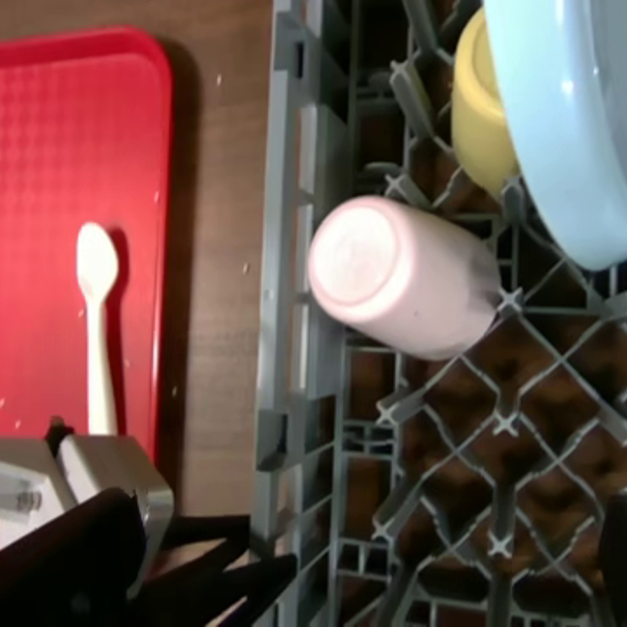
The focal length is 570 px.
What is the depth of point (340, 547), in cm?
33.9
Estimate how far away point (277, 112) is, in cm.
26.7
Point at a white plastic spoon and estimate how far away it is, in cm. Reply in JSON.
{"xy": [98, 262], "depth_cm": 39.7}
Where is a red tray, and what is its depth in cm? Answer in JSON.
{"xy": [16, 129], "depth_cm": 43.4}
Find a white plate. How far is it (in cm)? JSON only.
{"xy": [593, 58], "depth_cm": 15.8}
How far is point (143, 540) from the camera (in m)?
0.102
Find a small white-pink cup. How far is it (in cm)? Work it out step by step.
Location: (403, 270)
Opposite edges: (375, 336), (435, 216)
Size in the image = sqrt((435 - 375)^2 + (336 - 216)^2) = 134 px
Physical size: about 6.1 cm
Depth = focal length * physical size / size in the image = 570 * 6.1 / 134 = 25.9 cm
